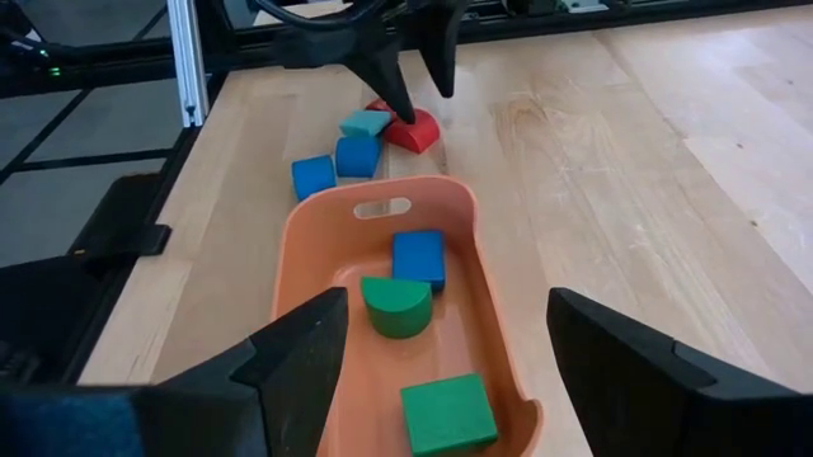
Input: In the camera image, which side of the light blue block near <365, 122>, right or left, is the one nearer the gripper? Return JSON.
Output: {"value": "right"}
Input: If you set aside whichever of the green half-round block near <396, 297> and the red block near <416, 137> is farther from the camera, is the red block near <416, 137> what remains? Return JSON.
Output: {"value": "no"}
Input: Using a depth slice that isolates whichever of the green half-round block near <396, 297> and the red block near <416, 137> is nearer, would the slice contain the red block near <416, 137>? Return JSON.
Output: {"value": "no"}
